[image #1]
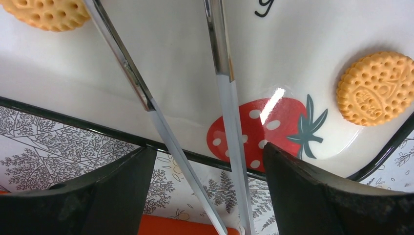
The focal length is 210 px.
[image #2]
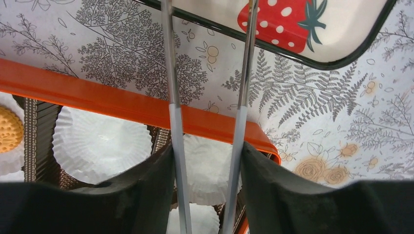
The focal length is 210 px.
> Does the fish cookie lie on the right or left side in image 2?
left
